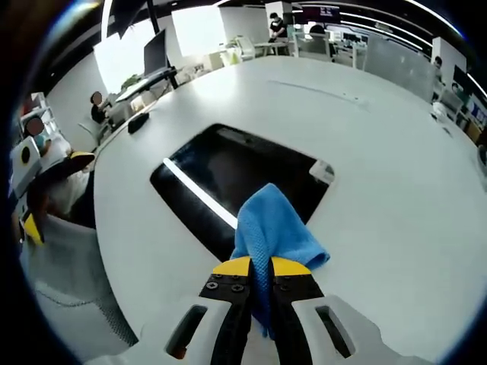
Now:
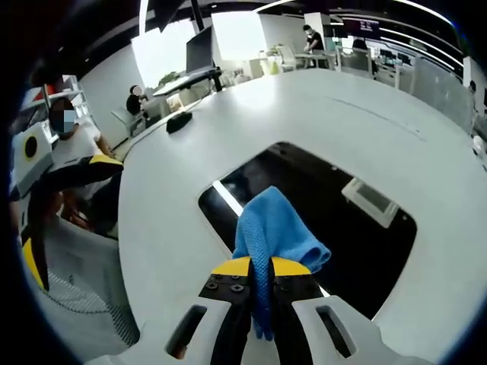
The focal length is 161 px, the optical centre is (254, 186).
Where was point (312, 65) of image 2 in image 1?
[272, 53]
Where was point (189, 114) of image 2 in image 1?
[147, 114]
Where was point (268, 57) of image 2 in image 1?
[227, 49]
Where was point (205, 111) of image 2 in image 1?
[162, 109]
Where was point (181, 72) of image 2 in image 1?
[141, 75]
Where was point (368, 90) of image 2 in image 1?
[314, 70]
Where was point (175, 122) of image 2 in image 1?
[133, 123]
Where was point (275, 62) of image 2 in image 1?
[235, 53]
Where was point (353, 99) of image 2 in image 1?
[293, 79]
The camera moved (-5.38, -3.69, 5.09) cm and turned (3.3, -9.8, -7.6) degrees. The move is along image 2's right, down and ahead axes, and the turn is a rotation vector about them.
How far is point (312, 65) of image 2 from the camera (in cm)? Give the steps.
Same point in image 1: (272, 53)
Lens distortion: too large to triangulate
Estimated depth: about 290.9 cm
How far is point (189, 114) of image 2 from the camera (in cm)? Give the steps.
Same point in image 1: (147, 114)
Lens distortion: too large to triangulate
Estimated depth: about 41.2 cm
